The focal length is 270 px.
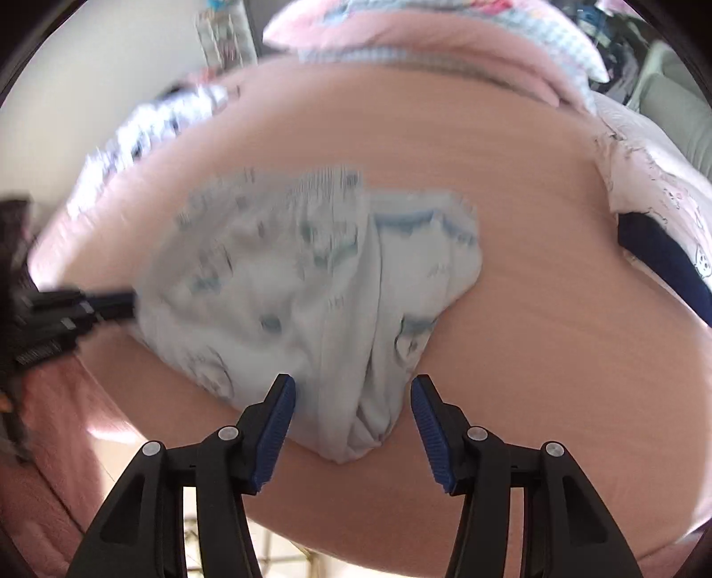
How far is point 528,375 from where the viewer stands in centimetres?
13.9

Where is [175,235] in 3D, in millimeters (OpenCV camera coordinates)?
(-142, -59, 179)

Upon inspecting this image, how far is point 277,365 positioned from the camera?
135mm

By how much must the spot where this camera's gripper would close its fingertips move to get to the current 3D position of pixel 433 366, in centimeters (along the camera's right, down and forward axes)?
(4.2, -0.5, 1.9)

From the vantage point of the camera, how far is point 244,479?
0.059m

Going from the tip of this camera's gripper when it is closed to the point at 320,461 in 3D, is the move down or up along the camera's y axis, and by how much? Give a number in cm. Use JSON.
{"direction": "down", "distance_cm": 4.2}

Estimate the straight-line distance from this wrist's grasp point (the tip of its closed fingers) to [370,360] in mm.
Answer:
14

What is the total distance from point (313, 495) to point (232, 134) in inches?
18.42

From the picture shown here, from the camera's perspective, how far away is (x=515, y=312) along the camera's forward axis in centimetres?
16.0

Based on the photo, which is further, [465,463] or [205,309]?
[205,309]

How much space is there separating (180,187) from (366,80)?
442 millimetres

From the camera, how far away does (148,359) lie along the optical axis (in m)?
0.162

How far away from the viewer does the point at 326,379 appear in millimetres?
123

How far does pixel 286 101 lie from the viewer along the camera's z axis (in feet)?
1.300

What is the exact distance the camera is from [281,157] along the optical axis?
27.3 centimetres

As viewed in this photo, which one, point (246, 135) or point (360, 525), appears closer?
point (360, 525)

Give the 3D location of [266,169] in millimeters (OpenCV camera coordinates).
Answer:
(-98, -154, 262)

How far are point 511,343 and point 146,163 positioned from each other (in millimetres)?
622

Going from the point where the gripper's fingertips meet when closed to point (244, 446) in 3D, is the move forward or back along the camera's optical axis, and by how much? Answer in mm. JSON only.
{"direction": "back", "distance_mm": 59}

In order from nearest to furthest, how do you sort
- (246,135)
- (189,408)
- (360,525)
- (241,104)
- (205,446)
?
(205,446) < (360,525) < (189,408) < (246,135) < (241,104)

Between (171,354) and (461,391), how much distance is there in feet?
0.585

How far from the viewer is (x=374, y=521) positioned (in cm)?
11.0

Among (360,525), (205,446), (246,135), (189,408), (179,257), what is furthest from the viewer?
(246,135)

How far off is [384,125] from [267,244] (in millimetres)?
252

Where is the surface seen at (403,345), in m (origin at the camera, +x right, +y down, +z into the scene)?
(0.024, 0.018, 0.136)

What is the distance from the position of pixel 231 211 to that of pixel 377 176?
136 mm

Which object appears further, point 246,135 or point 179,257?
point 246,135
